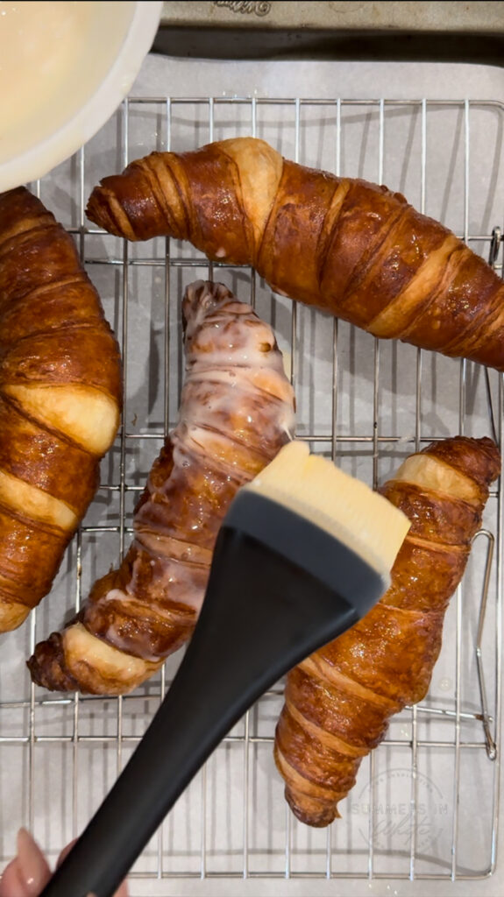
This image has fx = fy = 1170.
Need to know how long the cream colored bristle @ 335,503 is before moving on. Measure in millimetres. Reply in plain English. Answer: Estimated 43 mm.
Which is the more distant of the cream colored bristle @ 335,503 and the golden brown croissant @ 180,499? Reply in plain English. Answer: It's the golden brown croissant.
